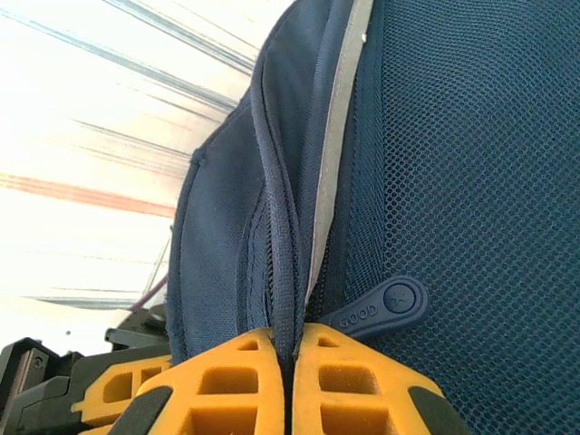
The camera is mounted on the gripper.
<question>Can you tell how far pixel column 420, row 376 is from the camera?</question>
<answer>6.6 cm</answer>
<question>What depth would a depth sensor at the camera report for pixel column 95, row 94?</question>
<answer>51.8 cm</answer>
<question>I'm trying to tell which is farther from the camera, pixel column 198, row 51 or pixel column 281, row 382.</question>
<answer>pixel column 198, row 51</answer>
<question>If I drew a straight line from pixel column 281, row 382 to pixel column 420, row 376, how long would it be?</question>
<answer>2.6 cm</answer>
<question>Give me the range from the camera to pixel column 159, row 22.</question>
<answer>50.7 cm</answer>
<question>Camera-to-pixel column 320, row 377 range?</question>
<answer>7.0 cm</answer>
